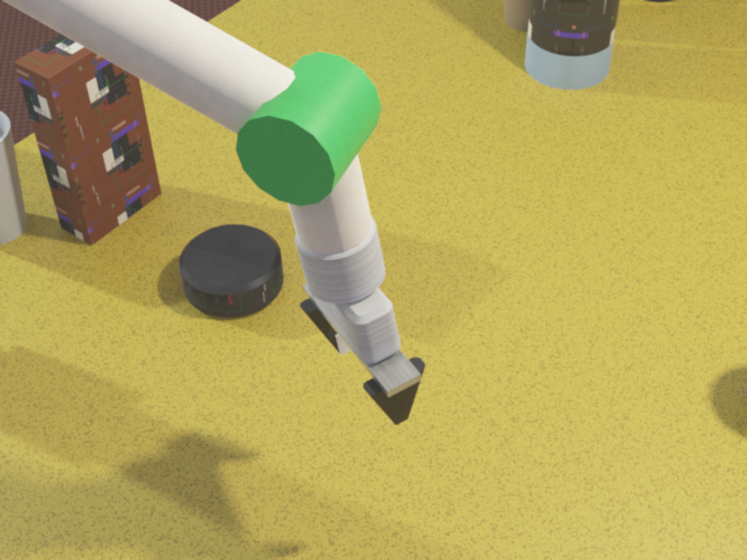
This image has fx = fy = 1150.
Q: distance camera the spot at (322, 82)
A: That's 594 millimeters.
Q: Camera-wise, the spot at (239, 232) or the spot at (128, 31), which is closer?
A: Closer: the spot at (128, 31)
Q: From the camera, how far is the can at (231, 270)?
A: 936 millimeters from the camera.
